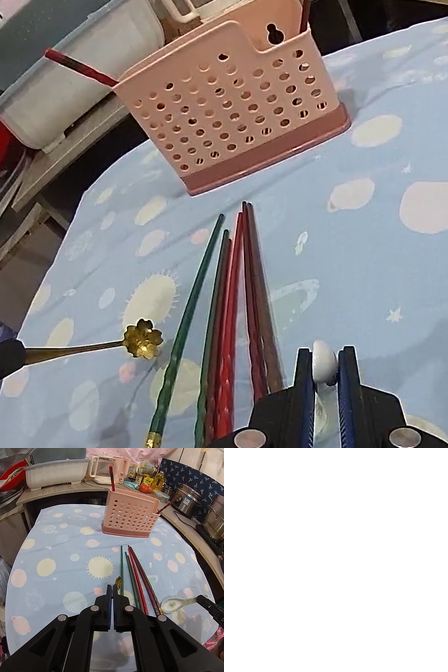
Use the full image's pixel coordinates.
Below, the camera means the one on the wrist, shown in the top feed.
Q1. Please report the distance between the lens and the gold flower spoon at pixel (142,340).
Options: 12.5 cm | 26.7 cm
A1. 26.7 cm

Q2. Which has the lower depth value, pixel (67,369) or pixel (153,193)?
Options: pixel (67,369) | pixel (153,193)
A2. pixel (67,369)

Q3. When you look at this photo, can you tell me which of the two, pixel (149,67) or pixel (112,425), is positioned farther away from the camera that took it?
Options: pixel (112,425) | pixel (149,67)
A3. pixel (149,67)

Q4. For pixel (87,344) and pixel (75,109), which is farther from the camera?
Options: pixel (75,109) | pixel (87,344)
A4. pixel (75,109)

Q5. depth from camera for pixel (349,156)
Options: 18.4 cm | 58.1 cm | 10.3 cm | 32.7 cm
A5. 32.7 cm

